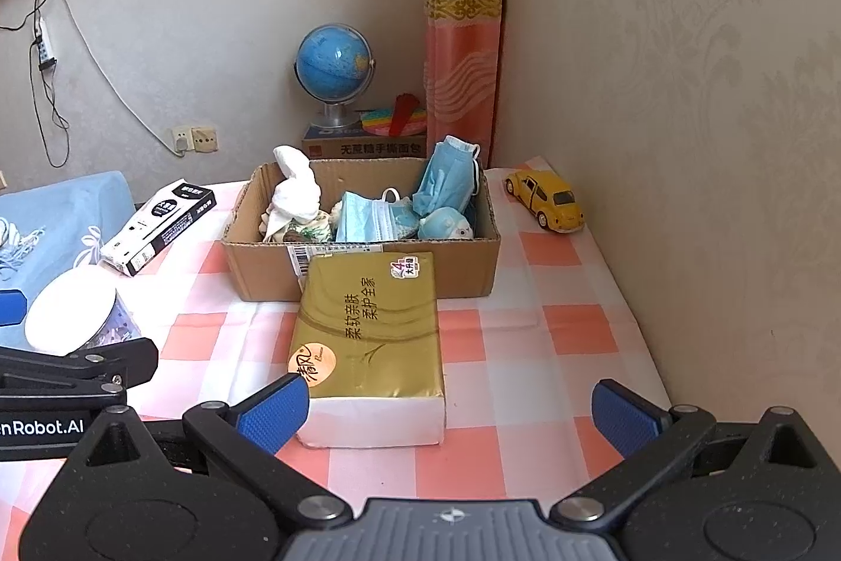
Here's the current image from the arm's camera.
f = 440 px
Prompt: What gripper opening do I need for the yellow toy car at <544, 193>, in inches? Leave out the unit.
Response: 1.9

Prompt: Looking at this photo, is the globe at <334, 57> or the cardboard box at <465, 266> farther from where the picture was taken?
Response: globe

